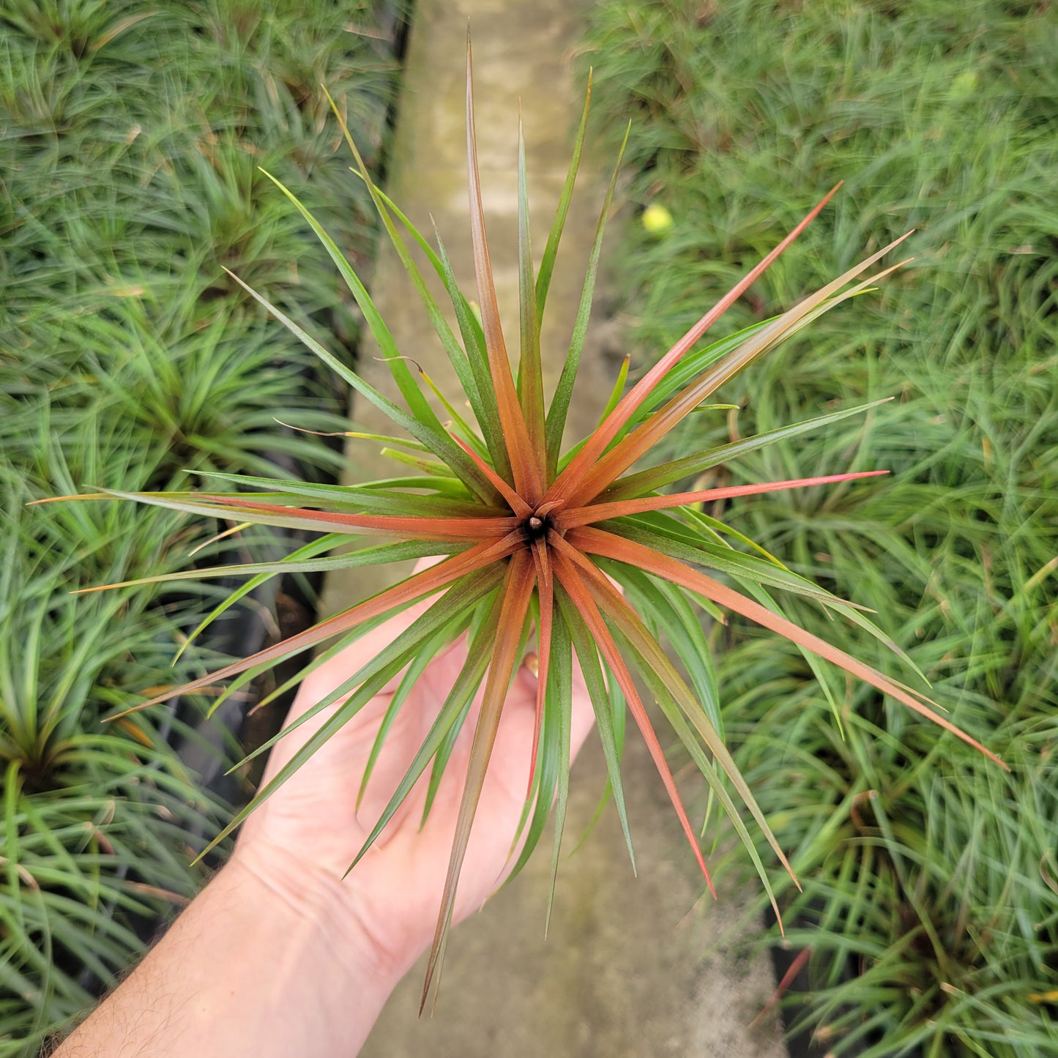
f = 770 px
**From the camera, how far is pixel x=186, y=744, in cm? Roughly is fine.**
Pixel x=186, y=744 sits about 35 centimeters away.

**From where this photo was taken, how far away is the orange-tinged leaf @ x=756, y=615, in cm? Roughly is fine.**
20 centimeters, roughly.

**how far away is the plant center rosette @ x=535, y=539 from the camera in this shot
[cm] Roughly is fine.**
The plant center rosette @ x=535, y=539 sits about 24 centimeters away.

